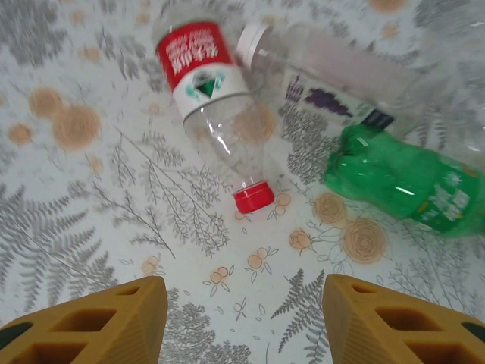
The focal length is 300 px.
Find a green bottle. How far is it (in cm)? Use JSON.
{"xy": [401, 178], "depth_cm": 21.8}
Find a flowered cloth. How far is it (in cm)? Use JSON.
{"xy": [98, 227], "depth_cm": 27.3}
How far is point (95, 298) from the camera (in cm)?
7.5
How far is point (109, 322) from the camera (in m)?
0.064
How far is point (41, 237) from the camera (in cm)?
27.3
